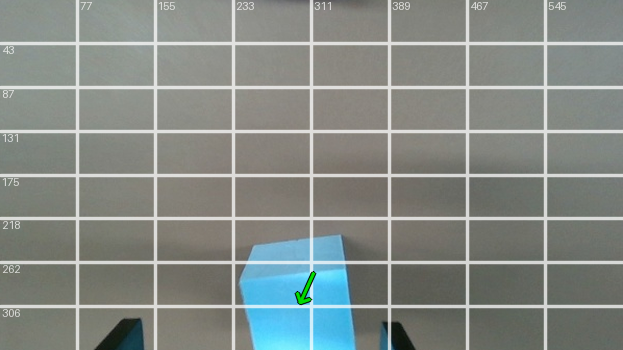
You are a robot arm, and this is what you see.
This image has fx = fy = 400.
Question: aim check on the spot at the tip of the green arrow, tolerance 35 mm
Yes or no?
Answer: yes

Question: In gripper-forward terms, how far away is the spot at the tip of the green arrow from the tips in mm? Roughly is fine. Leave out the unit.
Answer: 58

